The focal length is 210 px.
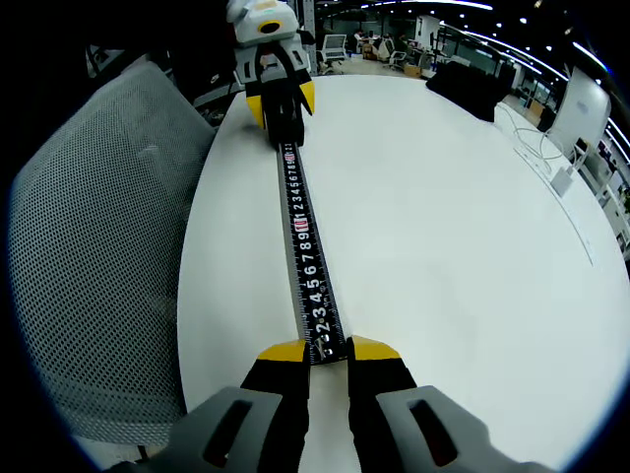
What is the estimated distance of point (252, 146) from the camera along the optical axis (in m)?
0.257

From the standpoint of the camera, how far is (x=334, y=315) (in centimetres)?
12.8

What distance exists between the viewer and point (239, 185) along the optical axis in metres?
0.212

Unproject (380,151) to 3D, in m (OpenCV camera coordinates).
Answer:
(0.071, -0.112, 0.235)

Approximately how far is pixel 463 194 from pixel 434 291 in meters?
0.128

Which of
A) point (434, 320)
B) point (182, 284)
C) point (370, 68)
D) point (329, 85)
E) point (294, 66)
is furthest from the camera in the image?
point (370, 68)

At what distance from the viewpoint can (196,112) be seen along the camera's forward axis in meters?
0.265

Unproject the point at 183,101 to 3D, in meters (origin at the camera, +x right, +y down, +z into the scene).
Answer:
(-0.235, -0.237, 0.232)

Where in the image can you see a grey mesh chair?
[98, 246]

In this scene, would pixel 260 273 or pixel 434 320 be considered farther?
pixel 260 273

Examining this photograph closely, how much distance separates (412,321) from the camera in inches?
5.10

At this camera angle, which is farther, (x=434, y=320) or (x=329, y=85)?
(x=329, y=85)

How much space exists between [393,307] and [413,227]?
76 mm

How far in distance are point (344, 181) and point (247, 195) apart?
0.100m

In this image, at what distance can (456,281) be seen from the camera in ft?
0.466

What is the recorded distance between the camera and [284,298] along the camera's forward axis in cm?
14.4

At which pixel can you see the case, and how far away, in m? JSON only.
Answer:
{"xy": [285, 126], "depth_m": 0.217}

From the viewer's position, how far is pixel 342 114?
0.979 ft

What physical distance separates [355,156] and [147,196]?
244 millimetres
